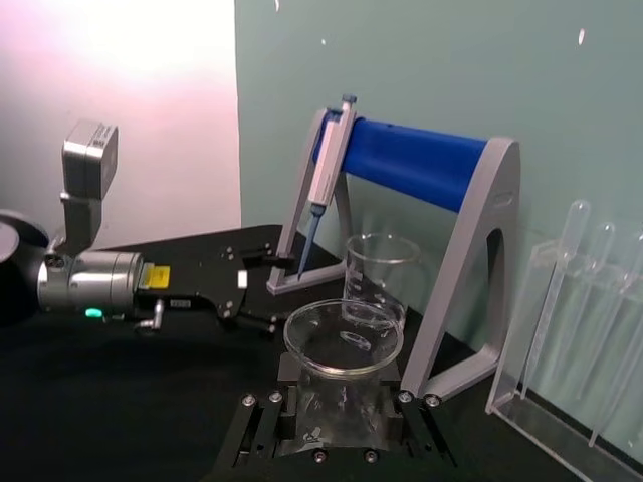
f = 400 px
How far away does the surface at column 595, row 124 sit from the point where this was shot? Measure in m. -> The camera is 0.350 m from the surface at column 595, row 124.
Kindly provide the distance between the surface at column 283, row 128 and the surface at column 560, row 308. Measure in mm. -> Looks like 622 mm.
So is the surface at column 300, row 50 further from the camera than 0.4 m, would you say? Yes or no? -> yes
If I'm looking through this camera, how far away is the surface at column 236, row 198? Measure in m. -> Somewhere near 1.106 m.
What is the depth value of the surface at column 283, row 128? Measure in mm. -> Roughly 836 mm from the viewpoint.
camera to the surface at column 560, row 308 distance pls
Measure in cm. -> Roughly 40.3 cm from the viewpoint.
